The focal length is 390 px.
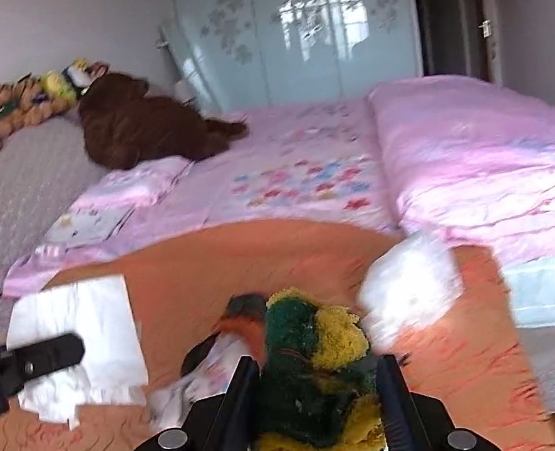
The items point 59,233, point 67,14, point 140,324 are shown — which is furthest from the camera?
point 67,14

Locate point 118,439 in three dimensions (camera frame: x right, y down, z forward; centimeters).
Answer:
(-13.3, 16.5, 25.6)

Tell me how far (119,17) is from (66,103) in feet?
4.114

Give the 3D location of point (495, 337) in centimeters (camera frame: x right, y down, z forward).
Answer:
(18.3, 9.2, 27.9)

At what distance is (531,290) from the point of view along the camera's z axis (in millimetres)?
650

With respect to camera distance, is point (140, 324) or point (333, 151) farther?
point (333, 151)

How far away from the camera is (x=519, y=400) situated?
0.217m

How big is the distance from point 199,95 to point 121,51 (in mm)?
1237

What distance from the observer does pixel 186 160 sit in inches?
60.37

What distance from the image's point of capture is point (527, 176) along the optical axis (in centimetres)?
63.5

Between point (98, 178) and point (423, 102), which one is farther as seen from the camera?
point (98, 178)

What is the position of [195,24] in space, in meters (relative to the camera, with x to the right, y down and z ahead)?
(-0.834, -1.975, 3.351)

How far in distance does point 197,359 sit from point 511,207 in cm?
62.7

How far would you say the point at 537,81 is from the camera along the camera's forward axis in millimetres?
2777

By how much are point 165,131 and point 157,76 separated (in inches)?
67.28

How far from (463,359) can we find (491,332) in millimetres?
43

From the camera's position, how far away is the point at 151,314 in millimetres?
405

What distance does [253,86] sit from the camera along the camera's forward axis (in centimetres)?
359.7

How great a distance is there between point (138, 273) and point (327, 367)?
1.433 feet

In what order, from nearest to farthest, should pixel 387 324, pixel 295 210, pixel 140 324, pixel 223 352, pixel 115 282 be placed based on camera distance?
pixel 115 282 < pixel 223 352 < pixel 387 324 < pixel 140 324 < pixel 295 210

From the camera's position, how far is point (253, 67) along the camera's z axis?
351.6cm

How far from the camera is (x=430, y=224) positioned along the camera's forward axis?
0.667 m

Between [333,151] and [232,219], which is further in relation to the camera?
[333,151]
